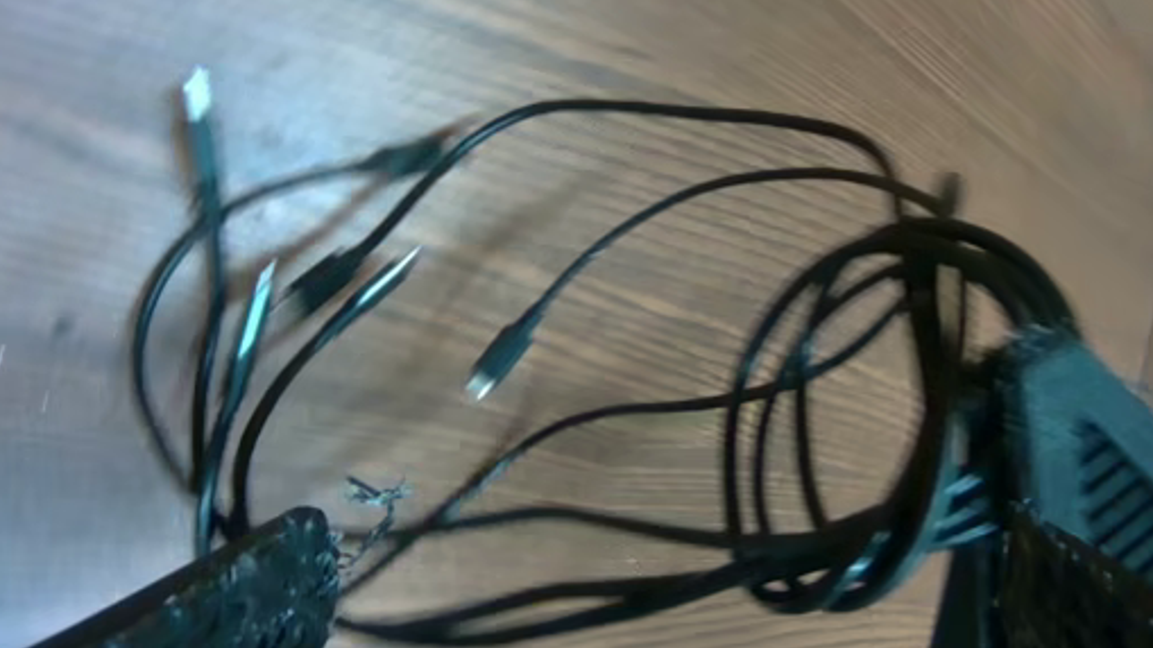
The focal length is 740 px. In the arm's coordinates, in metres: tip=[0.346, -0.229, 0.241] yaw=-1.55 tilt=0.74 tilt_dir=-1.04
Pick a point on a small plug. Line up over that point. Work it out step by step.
Small plug: at (504, 354)
Spot straight below the gripper: (284, 312)
Error right in the picture ≈ 0.091 m
Error up in the picture ≈ -0.028 m
Picture right, in the arm's axes = (cos(yaw), sin(yaw)) = (cos(-1.55), sin(-1.55)) = (0.021, -1.000)
Picture up, in the arm's axes = (-sin(yaw), cos(yaw)) = (1.000, 0.021)
Move = error right × picture right + error up × picture up = 0.091 × (0.021, -1.000) + (-0.028) × (1.000, 0.021) = (-0.026, -0.092) m
Target = tip + move = (0.346, -0.229) + (-0.026, -0.092) = (0.320, -0.321) m
Distance to move = √((-0.026)² + (-0.092)²) = 0.096 m
Lined up to begin with (within 0.02 m)? 0.096 ≥ 0.02, so no
